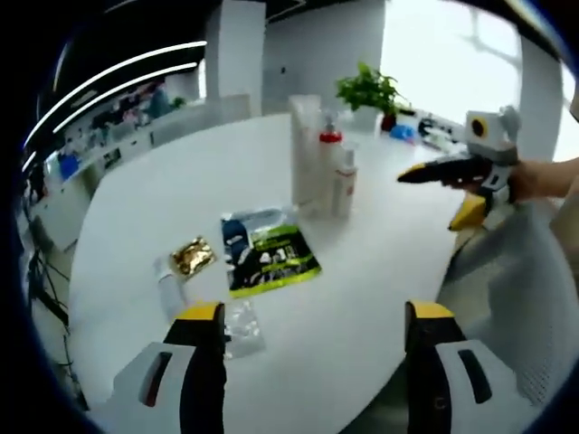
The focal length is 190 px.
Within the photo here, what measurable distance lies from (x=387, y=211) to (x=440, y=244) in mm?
119

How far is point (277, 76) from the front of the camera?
2.482 metres

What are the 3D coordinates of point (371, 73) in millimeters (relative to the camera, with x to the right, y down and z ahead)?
(339, -802, 764)

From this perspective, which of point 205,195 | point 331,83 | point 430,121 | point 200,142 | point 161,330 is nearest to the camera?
point 161,330

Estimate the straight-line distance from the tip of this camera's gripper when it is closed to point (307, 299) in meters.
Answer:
0.091

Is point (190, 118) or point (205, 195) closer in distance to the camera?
point (205, 195)

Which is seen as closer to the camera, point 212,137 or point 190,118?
point 212,137

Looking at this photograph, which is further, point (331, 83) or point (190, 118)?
point (331, 83)

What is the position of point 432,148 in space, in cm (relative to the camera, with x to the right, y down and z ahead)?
(64.2, -38.1, 78.6)

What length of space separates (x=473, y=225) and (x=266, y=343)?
24.1 cm

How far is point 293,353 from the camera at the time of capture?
15.8cm

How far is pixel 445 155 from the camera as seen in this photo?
2.424ft

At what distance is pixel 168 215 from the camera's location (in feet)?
1.004

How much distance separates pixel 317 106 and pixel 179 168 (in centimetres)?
47.3

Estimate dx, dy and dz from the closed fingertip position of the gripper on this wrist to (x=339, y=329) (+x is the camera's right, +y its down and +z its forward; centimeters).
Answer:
(3.6, 6.3, 5.5)

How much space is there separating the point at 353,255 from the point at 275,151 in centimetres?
42.5

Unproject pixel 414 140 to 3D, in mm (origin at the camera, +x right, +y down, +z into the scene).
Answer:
(521, -402, 776)

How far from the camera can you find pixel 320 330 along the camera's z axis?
0.586 ft

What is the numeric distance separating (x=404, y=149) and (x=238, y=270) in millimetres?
755

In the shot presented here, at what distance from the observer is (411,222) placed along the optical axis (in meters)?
0.319

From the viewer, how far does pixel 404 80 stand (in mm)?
1524

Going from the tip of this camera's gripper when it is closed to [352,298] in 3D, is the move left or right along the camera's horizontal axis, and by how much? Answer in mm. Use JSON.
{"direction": "right", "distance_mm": 54}

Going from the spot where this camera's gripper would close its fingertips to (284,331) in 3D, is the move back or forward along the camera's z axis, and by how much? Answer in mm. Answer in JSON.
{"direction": "forward", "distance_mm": 52}

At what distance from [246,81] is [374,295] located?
2921 mm

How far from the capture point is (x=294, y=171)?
256 millimetres

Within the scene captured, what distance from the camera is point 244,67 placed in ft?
6.163

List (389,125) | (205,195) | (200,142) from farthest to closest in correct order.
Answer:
1. (389,125)
2. (200,142)
3. (205,195)
